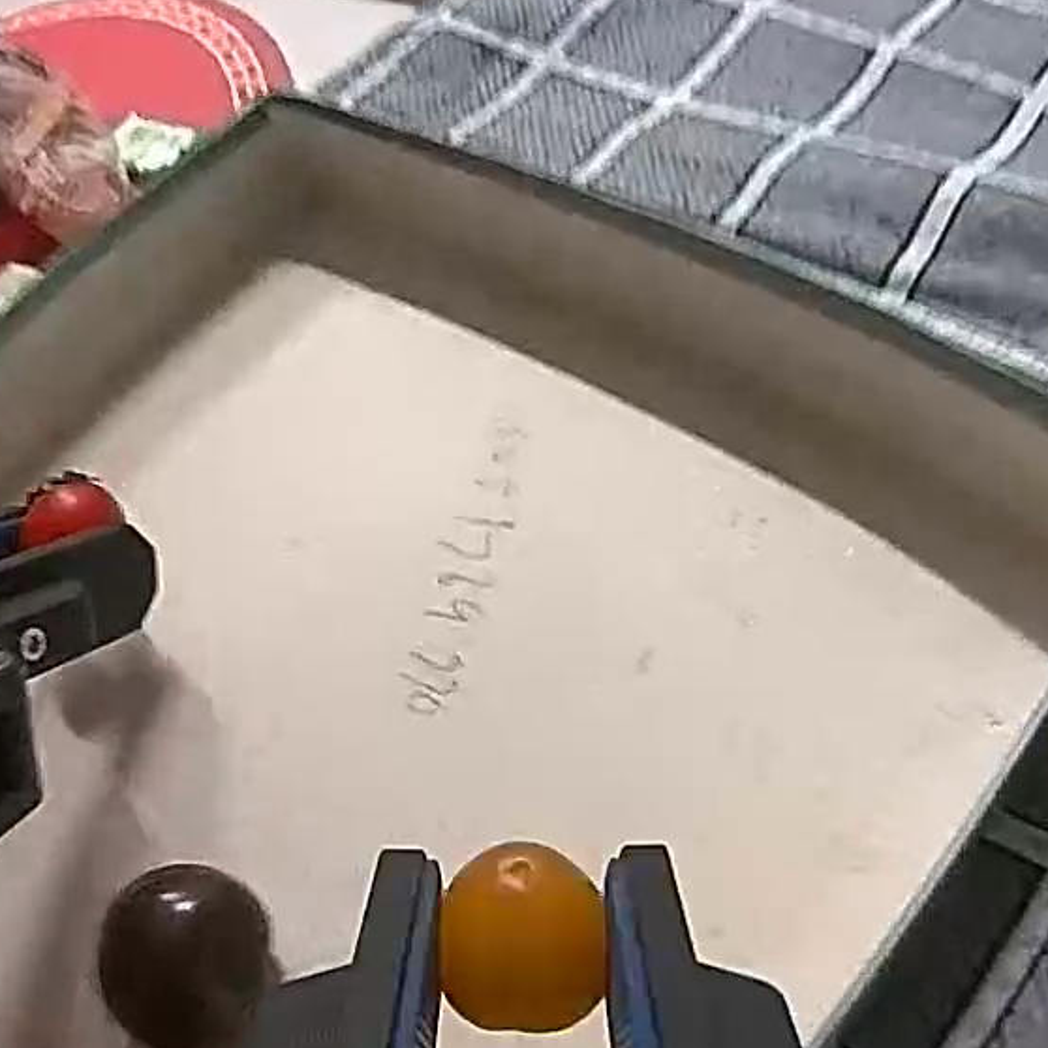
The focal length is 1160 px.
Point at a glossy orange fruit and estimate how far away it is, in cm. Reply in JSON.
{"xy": [524, 936], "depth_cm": 10.9}
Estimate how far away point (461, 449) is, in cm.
21.4
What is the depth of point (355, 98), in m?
0.286
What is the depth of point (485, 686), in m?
0.187
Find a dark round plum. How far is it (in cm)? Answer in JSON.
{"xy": [181, 953], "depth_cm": 15.2}
